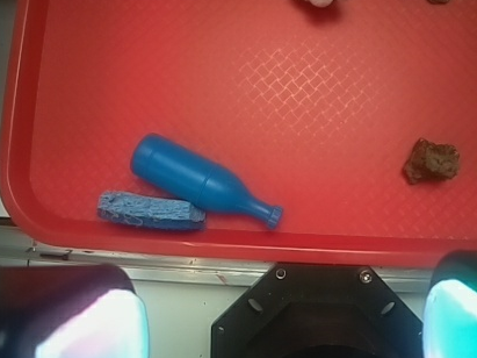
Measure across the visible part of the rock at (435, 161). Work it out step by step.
Physical size ~ 3.7 cm
Opposite edges: (405, 161), (459, 161)
Size in the image = 459 - 405 = 54 px
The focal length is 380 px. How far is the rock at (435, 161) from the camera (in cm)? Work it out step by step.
Distance from the camera = focal length * physical size / size in the image = 380 * 3.7 / 54 = 26.0 cm
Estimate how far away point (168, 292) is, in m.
0.283
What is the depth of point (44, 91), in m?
0.299
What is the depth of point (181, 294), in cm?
28.3
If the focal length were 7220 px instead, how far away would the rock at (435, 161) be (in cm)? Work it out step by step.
Distance from the camera = focal length * physical size / size in the image = 7220 * 3.7 / 54 = 494.7 cm
